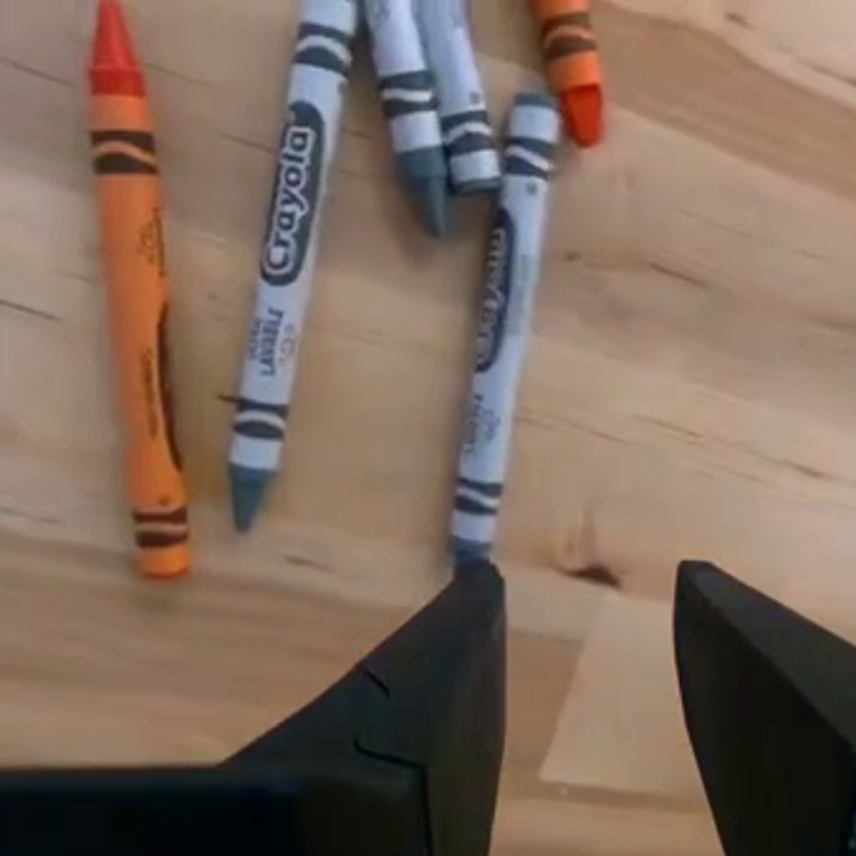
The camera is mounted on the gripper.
If this photo were rotated a quarter turn clockwise, would the orange crayon @ [119, 114] end up below or above the grey crayon @ [536, 114]?
above
To stack the grey crayon @ [536, 114] on top of the orange crayon @ [119, 114], which way across the picture must the grey crayon @ [536, 114] be moved, right or left?
left
